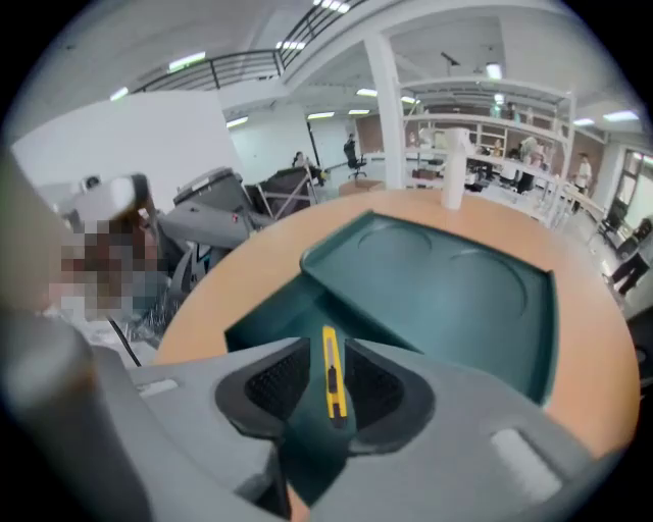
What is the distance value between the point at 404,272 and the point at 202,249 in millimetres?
927

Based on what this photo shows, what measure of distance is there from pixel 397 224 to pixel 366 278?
0.10 m

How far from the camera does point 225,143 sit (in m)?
1.31

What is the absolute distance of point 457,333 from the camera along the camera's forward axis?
0.08 metres

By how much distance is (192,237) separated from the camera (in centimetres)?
48.3

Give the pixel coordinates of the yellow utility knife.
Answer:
[334,373]

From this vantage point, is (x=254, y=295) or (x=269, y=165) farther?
(x=269, y=165)

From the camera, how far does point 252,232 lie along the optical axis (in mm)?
614

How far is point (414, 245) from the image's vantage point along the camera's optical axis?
15.7 centimetres

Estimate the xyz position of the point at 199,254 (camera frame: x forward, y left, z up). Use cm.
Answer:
(66.1, 66.5, 3.6)

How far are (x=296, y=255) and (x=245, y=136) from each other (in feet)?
15.29

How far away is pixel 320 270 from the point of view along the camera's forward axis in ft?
0.55

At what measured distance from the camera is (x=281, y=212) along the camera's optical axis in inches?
52.04

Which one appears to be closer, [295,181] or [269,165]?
[295,181]

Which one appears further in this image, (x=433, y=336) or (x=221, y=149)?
(x=221, y=149)

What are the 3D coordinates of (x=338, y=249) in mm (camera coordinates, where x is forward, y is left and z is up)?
(187, -12, 15)

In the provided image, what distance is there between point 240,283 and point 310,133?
214.56 inches

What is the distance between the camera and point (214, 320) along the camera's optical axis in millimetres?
242

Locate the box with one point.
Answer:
[275, 311]
